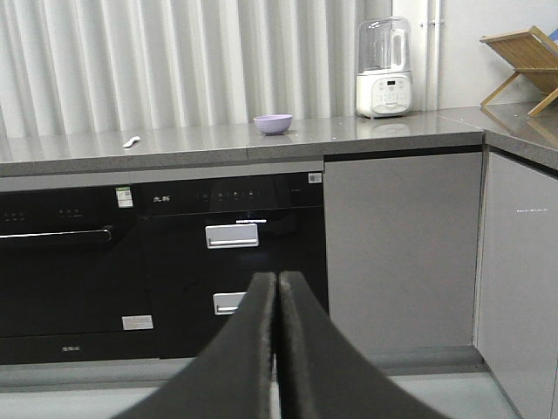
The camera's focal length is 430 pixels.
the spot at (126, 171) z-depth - 1.30 m
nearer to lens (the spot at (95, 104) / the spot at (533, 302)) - the spot at (533, 302)
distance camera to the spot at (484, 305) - 1.34 m
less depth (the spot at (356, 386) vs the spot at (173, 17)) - the spot at (356, 386)
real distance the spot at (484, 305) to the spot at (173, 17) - 1.55 m
